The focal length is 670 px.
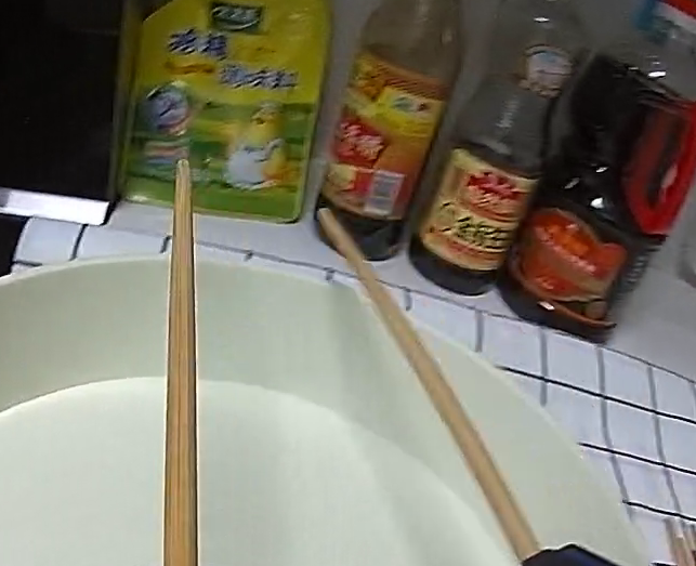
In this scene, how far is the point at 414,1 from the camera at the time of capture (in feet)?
1.24

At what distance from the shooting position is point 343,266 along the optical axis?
451 millimetres

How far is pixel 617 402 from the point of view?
1.318ft

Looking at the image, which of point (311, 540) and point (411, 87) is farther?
point (411, 87)

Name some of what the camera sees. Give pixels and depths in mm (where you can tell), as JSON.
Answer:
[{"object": "yellow soft pouch", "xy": [236, 100], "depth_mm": 435}, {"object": "single wooden chopstick", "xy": [178, 393]}]

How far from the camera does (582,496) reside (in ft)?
0.75

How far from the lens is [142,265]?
245mm

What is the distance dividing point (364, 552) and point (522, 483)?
2.71 inches

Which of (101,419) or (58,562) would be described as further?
(101,419)

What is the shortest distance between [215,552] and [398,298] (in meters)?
0.20

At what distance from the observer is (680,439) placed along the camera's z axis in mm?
401

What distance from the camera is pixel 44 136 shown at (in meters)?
0.38

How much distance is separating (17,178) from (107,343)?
21.1cm

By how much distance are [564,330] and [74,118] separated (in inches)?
13.76

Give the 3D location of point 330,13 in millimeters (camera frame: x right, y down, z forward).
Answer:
(-3, -186, 434)

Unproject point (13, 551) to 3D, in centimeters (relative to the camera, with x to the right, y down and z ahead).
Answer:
(-10.9, 8.7, 18.5)

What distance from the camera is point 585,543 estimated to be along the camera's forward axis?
223 millimetres

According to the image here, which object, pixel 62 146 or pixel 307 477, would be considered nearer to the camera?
pixel 307 477
